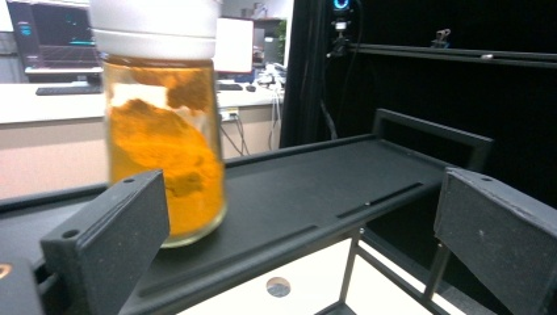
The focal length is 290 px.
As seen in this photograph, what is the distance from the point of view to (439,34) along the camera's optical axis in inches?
39.51

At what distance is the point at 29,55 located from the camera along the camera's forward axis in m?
1.80

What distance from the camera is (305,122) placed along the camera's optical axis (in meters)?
1.44

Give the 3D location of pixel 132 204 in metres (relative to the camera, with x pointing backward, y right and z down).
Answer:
(-0.074, -0.038, 0.012)

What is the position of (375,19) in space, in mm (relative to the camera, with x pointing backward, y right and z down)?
(-1192, 405, -585)

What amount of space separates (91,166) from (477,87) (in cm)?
163.9

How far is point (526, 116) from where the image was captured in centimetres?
85.6

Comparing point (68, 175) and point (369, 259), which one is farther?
point (68, 175)

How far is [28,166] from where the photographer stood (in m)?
1.23

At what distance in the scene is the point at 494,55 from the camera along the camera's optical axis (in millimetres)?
882

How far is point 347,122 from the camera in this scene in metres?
1.38

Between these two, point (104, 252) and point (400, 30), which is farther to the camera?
point (400, 30)

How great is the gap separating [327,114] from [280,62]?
0.90m

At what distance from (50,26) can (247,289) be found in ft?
7.16

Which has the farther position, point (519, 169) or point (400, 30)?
point (400, 30)

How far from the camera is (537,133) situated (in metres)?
0.84

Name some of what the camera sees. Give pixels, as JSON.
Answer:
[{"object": "jar", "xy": [164, 131]}]

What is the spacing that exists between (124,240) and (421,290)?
2.048ft
